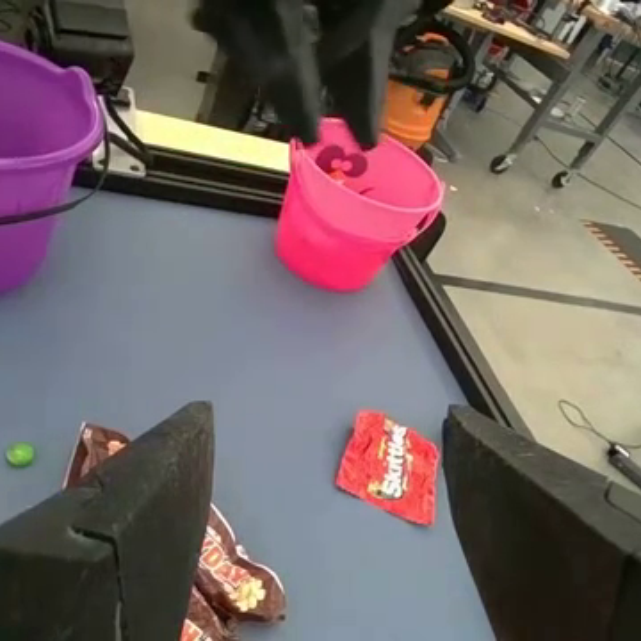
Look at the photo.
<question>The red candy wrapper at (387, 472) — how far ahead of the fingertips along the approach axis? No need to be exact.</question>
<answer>Approx. 26 cm.</answer>
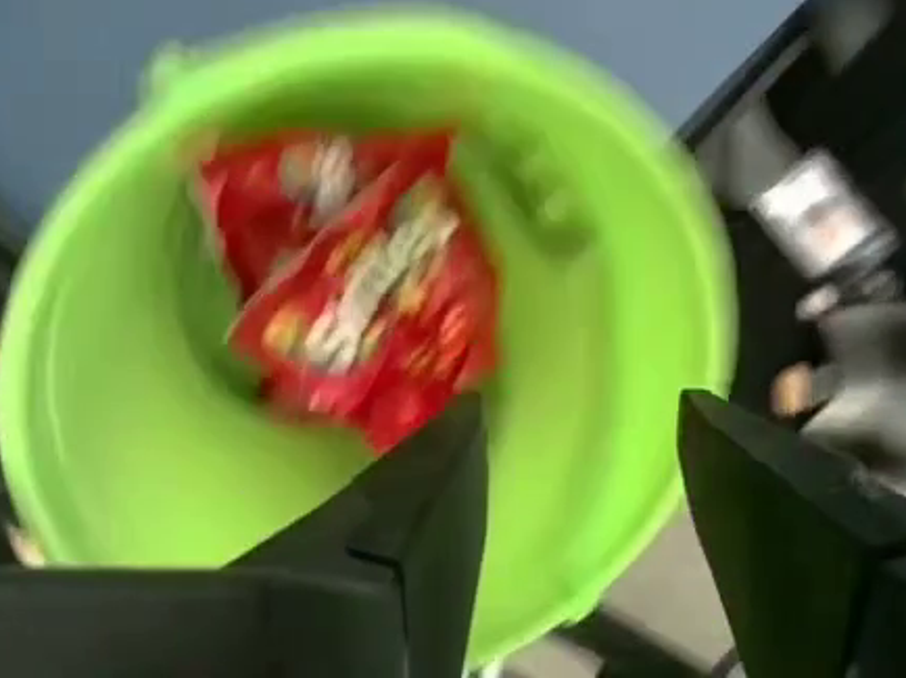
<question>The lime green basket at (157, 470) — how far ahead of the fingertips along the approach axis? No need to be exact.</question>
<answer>Approx. 3 cm.</answer>
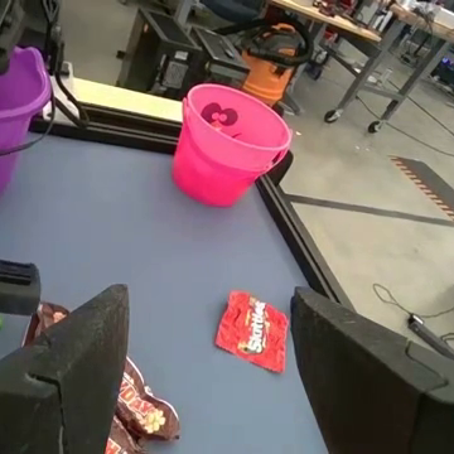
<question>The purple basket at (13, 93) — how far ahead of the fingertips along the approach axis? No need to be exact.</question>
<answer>Approx. 33 cm.</answer>
